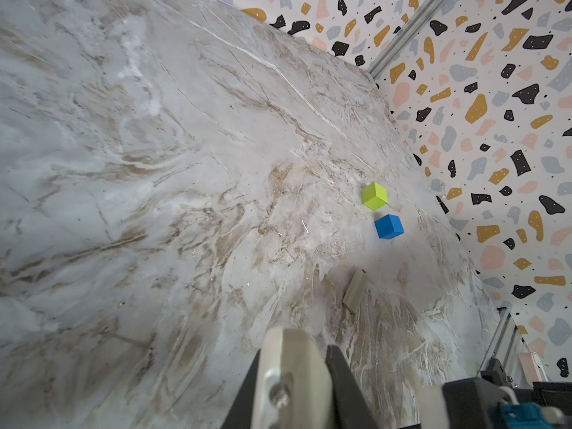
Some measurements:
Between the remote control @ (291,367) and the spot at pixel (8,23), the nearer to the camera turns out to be the remote control @ (291,367).
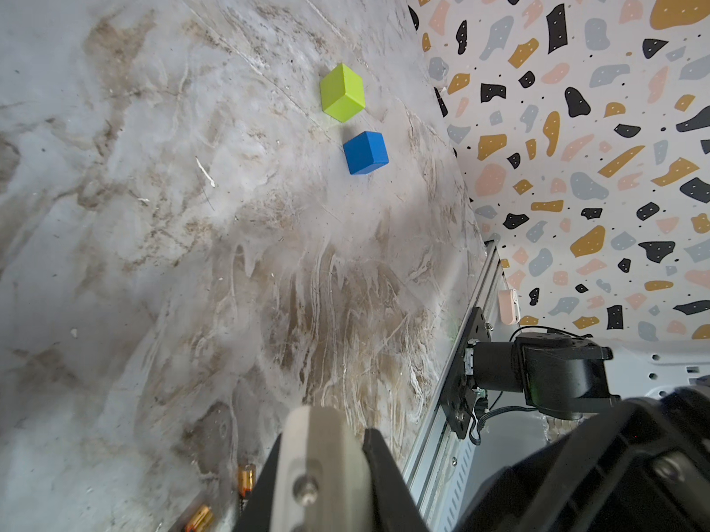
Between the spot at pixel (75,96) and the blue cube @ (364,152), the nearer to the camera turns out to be the spot at pixel (75,96).
